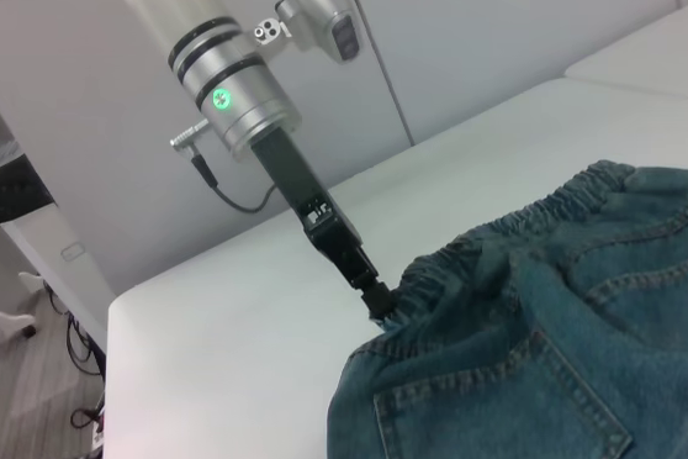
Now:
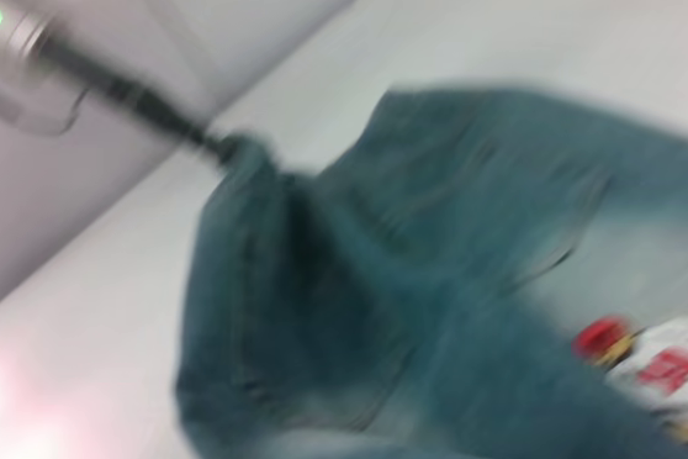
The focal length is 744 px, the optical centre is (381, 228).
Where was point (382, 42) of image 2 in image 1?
[592, 114]
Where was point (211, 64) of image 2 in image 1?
[406, 108]
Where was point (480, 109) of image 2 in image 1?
out of view
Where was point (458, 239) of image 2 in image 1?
out of view
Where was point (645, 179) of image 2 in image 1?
out of view
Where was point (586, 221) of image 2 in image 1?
out of view
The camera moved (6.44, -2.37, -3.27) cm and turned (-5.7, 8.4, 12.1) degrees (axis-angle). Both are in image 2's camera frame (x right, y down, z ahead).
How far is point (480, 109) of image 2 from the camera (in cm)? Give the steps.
Same point in image 1: out of view, so can't triangulate
Estimated depth ≈ 57.4 cm
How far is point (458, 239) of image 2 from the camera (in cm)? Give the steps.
Same point in image 1: out of view, so can't triangulate
Estimated depth ≈ 48.2 cm
